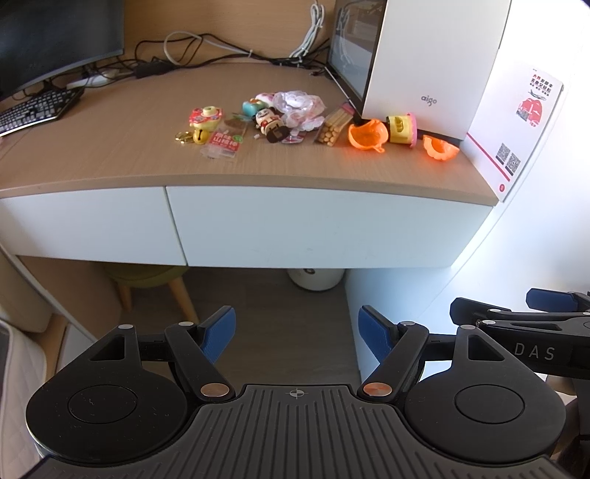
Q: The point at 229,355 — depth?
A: 872 mm
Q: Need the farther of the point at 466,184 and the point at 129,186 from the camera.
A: the point at 466,184
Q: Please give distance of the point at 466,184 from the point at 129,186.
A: 441 mm
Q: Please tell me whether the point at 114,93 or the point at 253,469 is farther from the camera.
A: the point at 114,93
